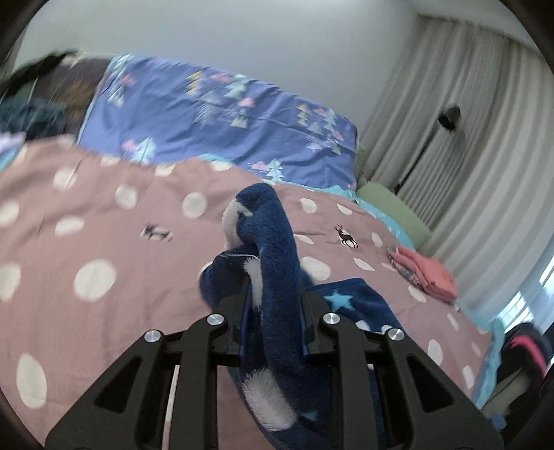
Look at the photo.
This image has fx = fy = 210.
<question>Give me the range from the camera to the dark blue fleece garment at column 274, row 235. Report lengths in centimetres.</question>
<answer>Roughly 10.6 cm.</answer>
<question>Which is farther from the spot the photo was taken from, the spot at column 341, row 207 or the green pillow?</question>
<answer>That would be the green pillow.</answer>
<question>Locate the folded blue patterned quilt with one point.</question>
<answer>column 215, row 114</answer>
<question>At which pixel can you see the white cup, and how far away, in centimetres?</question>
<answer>I don't see the white cup anywhere in the frame.</answer>
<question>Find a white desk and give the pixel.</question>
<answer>The camera can't see the white desk from here.</answer>
